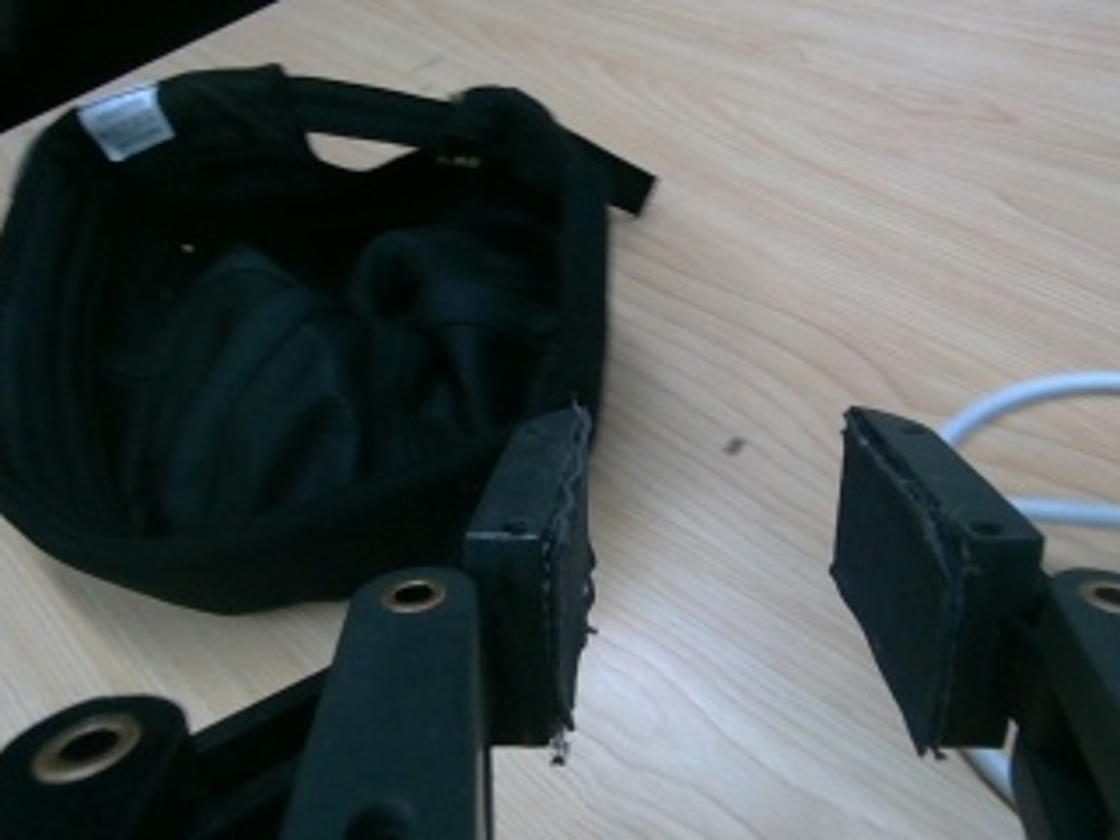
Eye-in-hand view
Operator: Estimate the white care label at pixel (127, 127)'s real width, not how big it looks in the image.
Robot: approximately 23 millimeters
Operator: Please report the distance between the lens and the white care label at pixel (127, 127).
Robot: approximately 240 millimeters
